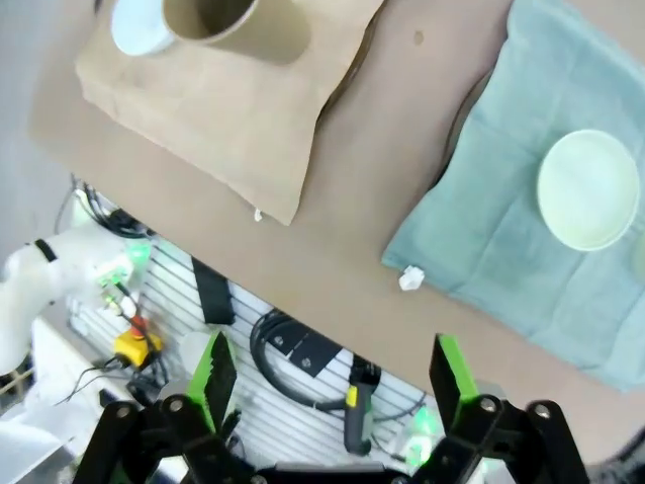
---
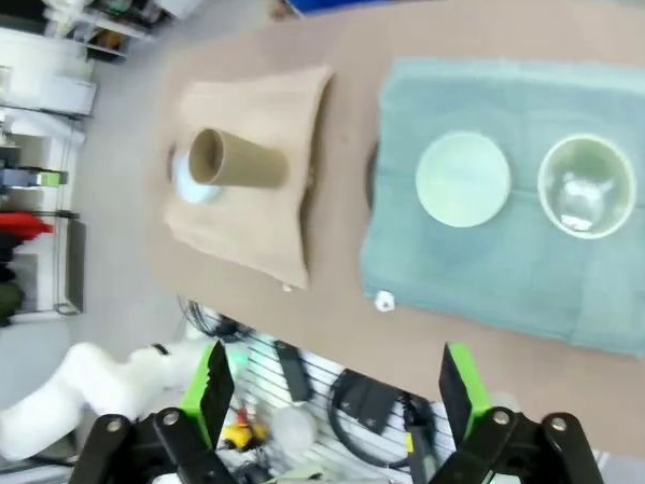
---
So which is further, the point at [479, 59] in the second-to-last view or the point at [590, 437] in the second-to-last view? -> I'd go with the point at [590, 437] in the second-to-last view.
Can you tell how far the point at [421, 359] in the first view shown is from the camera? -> Estimated at 0.421m.
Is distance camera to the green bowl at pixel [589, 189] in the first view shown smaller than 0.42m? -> Yes
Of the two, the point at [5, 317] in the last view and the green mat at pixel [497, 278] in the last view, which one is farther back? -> It's the point at [5, 317] in the last view.
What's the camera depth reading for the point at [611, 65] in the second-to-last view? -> 0.260m.
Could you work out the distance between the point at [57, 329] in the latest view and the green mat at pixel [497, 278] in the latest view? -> Straight line: 4.343m.
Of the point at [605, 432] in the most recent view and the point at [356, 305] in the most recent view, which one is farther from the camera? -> The point at [356, 305] in the most recent view is the more distant one.
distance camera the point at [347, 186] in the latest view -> Roughly 0.604m.
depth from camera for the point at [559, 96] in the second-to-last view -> It's roughly 0.297m from the lens.
